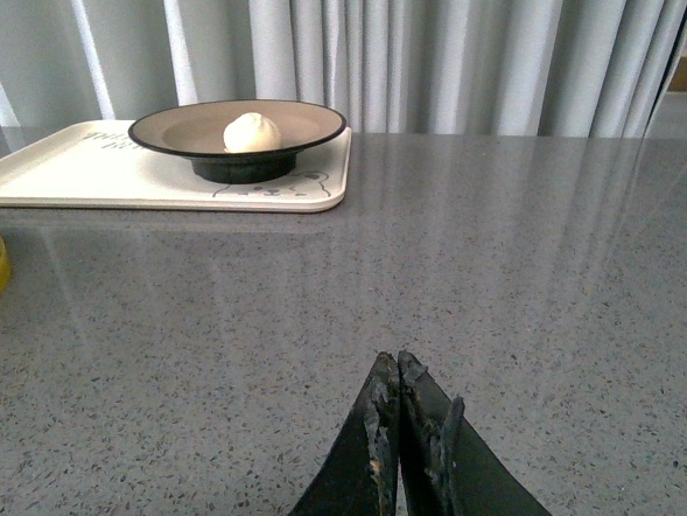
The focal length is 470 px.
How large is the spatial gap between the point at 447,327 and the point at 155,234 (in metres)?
0.255

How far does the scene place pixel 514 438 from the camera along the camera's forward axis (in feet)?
0.692

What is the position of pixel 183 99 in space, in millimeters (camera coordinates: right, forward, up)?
(-229, 664, 226)

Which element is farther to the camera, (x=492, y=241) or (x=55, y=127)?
(x=55, y=127)

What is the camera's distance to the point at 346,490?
62 mm

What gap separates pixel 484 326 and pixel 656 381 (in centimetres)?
9.2

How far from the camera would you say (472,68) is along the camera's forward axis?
24.94 inches

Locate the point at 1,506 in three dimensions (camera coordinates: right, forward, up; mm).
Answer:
(-137, 185, -99)

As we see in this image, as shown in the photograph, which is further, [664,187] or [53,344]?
[664,187]

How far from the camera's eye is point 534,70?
0.618 meters

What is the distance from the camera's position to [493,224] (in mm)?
407

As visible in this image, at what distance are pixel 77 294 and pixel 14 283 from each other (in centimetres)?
5.3

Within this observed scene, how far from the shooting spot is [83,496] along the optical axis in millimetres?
187

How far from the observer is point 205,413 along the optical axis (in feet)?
0.734

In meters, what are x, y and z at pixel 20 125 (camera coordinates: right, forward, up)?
(-0.484, 0.693, 0.199)

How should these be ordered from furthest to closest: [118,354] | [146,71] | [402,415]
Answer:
[146,71]
[118,354]
[402,415]

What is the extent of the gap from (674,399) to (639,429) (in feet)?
0.109

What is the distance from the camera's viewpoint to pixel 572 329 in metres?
0.281

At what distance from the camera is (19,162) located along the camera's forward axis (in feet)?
1.716

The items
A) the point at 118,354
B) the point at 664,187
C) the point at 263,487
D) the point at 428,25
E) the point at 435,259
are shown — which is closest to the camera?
the point at 263,487

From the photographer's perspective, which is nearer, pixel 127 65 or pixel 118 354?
pixel 118 354

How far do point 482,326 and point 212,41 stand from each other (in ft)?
1.813

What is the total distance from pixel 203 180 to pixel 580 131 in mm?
523
